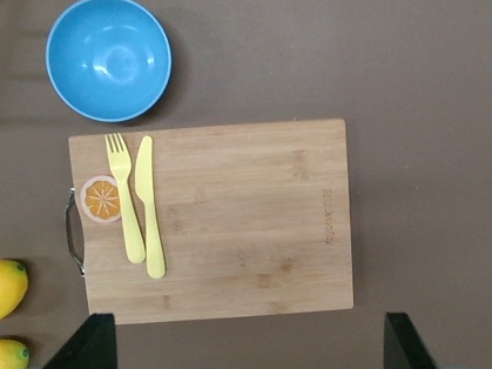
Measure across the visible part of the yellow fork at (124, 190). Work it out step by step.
Actual size ~ 15.8 cm
Opposite edges: (114, 133), (138, 262)
Size in the image = sqrt((138 - 114)**2 + (262 - 133)**2) = 131 px
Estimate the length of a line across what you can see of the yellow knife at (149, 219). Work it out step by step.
Actual size ~ 16.5 cm
Opposite edges: (141, 142), (155, 277)
Size in the image = sqrt((155 - 141)**2 + (277 - 142)**2) = 136 px
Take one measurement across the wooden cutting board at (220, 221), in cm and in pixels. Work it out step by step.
Actual size ~ 32.1 cm
Opposite edges: (84, 231), (349, 213)
Size in the image = sqrt((349 - 84)**2 + (231 - 213)**2) = 266 px
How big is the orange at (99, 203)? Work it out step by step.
Actual size ~ 5.7 cm
Opposite edges: (99, 175), (99, 222)
Size in the image = 222 - 175 = 47 px
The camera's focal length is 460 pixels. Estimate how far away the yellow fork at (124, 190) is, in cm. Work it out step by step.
Depth = focal length * actual size / size in the image = 460 * 15.8 / 131 = 55.5 cm
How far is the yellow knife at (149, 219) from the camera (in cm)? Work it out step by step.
Depth = focal length * actual size / size in the image = 460 * 16.5 / 136 = 55.8 cm
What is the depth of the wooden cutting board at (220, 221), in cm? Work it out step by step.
Depth = focal length * actual size / size in the image = 460 * 32.1 / 266 = 55.5 cm
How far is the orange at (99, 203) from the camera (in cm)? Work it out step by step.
Depth = focal length * actual size / size in the image = 460 * 5.7 / 47 = 55.8 cm
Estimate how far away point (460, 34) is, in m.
0.548
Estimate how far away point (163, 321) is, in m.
0.561
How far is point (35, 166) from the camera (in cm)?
55.2
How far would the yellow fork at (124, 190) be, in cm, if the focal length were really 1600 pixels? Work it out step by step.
Depth = focal length * actual size / size in the image = 1600 * 15.8 / 131 = 193.0 cm
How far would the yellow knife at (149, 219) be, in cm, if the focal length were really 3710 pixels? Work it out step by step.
Depth = focal length * actual size / size in the image = 3710 * 16.5 / 136 = 450.1 cm
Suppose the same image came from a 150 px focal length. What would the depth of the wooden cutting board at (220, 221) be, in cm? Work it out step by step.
Depth = focal length * actual size / size in the image = 150 * 32.1 / 266 = 18.1 cm
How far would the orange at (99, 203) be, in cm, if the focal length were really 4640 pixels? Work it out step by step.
Depth = focal length * actual size / size in the image = 4640 * 5.7 / 47 = 562.7 cm
